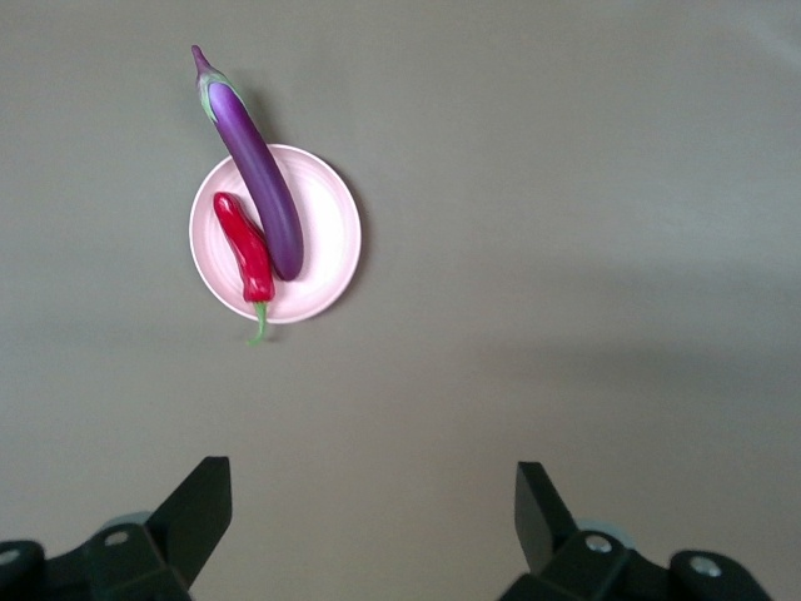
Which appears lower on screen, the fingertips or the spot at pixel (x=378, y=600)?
the spot at pixel (x=378, y=600)
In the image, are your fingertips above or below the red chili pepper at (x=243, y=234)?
below
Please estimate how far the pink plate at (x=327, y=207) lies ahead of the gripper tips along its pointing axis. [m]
0.399
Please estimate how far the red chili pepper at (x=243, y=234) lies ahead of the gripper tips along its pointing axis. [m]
0.379
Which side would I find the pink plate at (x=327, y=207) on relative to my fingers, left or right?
left
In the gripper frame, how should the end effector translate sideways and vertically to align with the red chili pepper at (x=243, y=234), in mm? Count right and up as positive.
[-167, 108]
